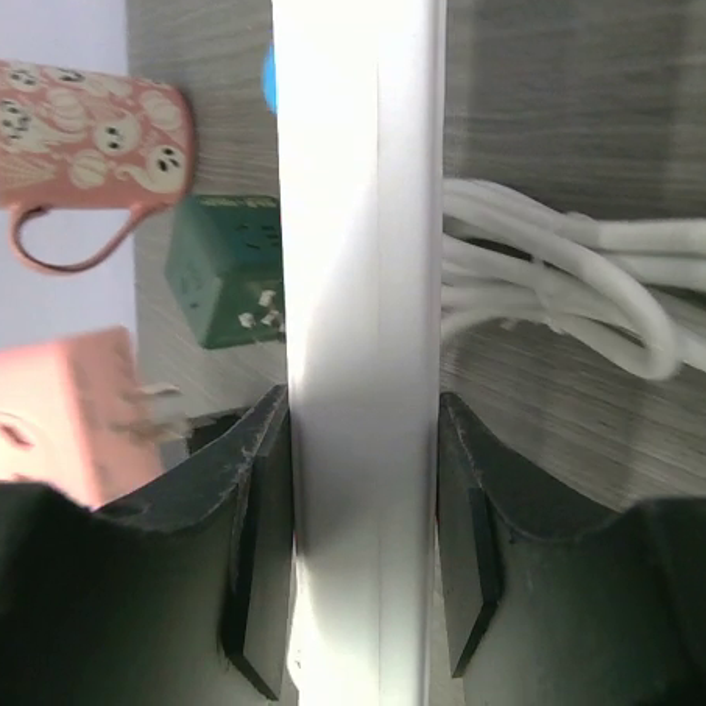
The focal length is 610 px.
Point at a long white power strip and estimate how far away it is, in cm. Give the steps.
Pixel: (356, 192)
Endpoints: (287, 331), (438, 331)
Span in pixels = 438 - 287 = 151 px
True span ≈ 2.8 cm
Distance = focal length × true span / span in pixels = 610 × 2.8 / 151 = 11.3 cm
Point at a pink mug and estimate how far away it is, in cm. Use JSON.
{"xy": [83, 130], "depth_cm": 35.4}
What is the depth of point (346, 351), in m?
0.113
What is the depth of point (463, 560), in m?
0.096
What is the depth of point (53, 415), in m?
0.156
